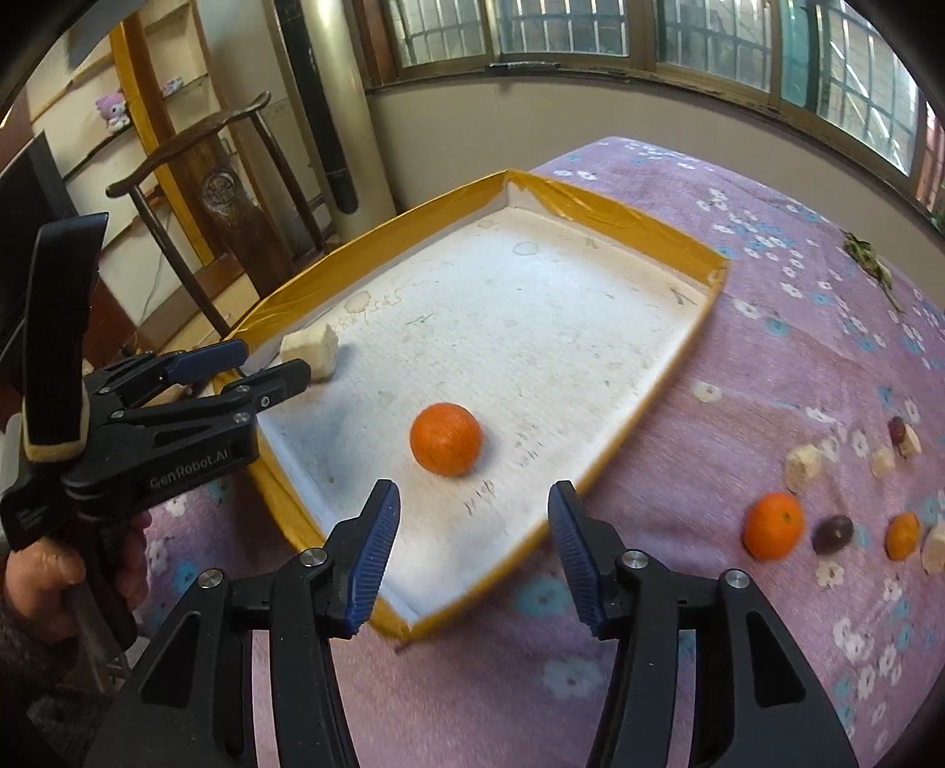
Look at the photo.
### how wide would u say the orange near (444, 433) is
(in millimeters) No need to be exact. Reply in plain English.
To grasp the orange near (444, 433), the gripper must open about 34 millimetres.

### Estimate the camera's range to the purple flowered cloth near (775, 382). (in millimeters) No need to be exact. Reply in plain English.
The range from the camera to the purple flowered cloth near (775, 382) is 184 millimetres.

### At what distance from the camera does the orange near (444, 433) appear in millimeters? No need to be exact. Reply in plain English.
The orange near (444, 433) appears at a camera distance of 161 millimetres.

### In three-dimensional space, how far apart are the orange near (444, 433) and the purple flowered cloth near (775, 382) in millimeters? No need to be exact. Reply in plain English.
The straight-line distance between the orange near (444, 433) and the purple flowered cloth near (775, 382) is 224 millimetres.

